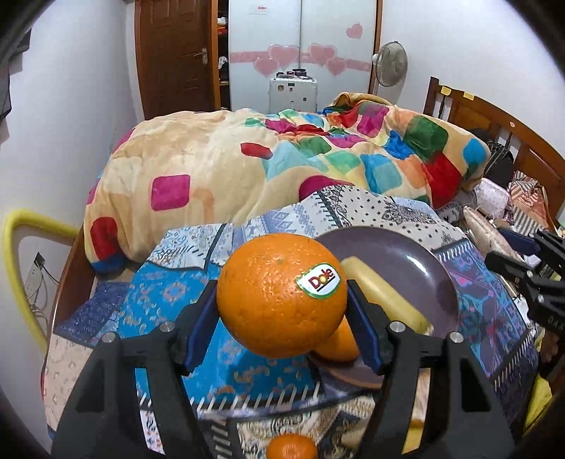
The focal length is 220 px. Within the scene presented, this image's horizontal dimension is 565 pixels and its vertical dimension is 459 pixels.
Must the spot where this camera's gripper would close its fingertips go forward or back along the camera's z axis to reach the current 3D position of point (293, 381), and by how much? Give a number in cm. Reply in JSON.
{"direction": "forward", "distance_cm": 2.1}

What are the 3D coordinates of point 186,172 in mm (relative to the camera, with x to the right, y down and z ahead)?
(-213, -120, 433)

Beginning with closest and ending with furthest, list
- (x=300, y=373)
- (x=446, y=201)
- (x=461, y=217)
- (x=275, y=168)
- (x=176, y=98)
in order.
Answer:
(x=300, y=373)
(x=275, y=168)
(x=446, y=201)
(x=461, y=217)
(x=176, y=98)

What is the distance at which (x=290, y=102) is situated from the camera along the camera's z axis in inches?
55.84

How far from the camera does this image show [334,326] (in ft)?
0.291

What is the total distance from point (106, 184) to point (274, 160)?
1.420 ft

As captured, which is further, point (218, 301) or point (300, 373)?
point (300, 373)

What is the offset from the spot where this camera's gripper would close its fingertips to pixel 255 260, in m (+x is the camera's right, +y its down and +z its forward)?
(-0.012, -0.020, -0.036)

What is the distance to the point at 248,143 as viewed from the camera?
1.772 feet

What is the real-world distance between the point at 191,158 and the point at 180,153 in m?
0.048

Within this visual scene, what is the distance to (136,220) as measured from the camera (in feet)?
1.319

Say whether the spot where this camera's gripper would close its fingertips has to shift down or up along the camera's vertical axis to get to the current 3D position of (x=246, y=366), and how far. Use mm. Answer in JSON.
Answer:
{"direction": "down", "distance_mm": 88}

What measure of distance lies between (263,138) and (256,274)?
1.975 ft

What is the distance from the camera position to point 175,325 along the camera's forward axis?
0.073 metres

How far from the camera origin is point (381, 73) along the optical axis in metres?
1.222

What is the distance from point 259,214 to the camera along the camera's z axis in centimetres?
39.0

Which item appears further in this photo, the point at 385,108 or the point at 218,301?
the point at 385,108

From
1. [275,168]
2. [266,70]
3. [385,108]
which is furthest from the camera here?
[266,70]

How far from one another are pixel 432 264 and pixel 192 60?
8.455 feet

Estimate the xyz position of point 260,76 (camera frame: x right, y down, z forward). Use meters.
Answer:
(-0.194, -1.292, 1.530)

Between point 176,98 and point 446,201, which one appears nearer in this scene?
point 446,201

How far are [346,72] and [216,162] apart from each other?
6.237ft

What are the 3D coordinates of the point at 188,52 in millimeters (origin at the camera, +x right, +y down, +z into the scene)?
(-999, -1848, 1563)

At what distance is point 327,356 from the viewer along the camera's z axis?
14.3 cm

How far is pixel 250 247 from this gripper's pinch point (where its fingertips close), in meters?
0.041

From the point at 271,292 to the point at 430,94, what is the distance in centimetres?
181.9

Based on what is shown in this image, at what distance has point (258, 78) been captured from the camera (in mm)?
1536
